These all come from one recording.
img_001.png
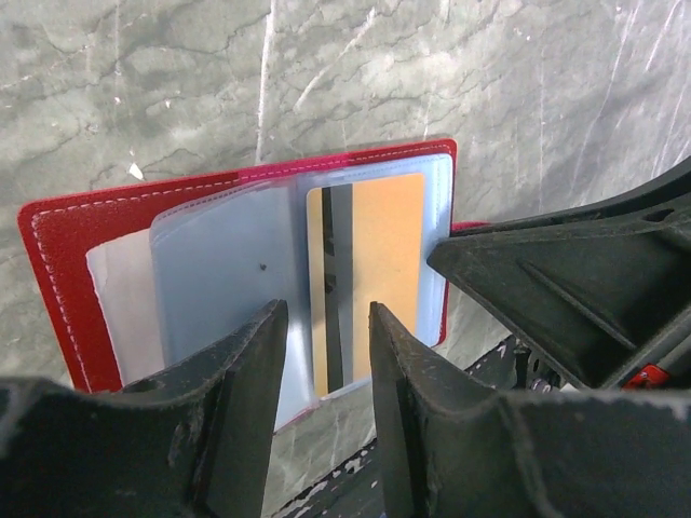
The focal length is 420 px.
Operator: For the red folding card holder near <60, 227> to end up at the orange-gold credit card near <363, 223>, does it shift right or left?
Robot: right
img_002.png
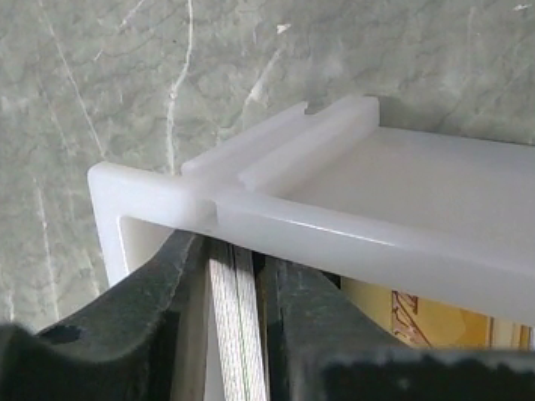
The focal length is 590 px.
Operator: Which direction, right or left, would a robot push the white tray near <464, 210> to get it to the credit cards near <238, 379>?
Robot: left
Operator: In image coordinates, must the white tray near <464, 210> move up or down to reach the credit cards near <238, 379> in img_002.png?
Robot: down
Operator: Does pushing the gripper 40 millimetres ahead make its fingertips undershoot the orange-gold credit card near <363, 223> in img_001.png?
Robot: no
